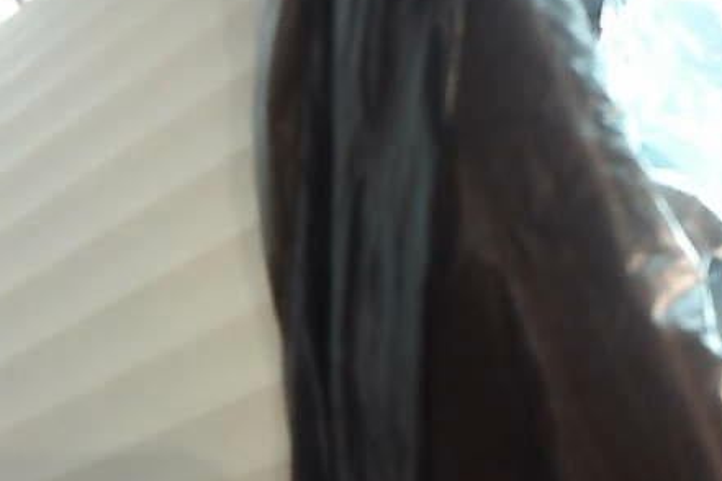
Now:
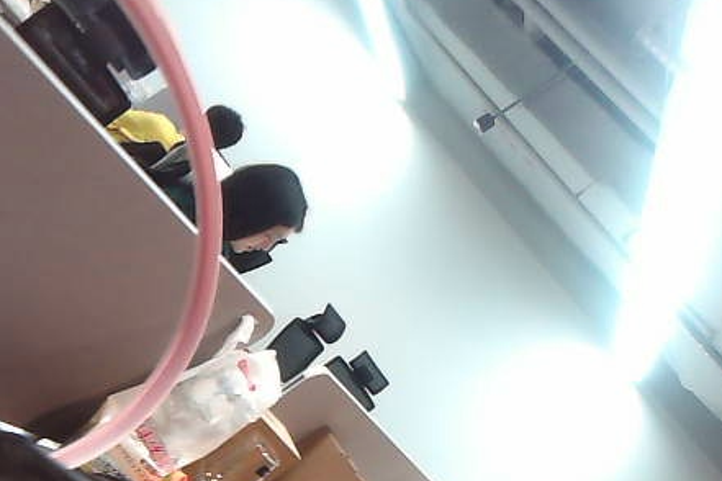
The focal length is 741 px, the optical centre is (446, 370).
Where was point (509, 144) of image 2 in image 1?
out of view
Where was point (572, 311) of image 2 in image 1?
out of view
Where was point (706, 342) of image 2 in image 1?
out of view
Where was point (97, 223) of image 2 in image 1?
out of view
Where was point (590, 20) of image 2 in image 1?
out of view
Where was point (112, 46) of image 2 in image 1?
out of view
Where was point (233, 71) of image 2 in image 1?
out of view
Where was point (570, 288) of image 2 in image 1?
out of view
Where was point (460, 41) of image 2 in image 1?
out of view
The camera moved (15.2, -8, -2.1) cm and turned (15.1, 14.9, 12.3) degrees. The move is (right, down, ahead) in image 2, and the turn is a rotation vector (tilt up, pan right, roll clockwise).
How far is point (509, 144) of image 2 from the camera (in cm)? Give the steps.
Match in image 1: out of view, so can't triangulate
Depth by eye ≈ 548.6 cm
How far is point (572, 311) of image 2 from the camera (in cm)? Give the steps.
Match in image 1: out of view, so can't triangulate
Depth by eye ≈ 551.8 cm
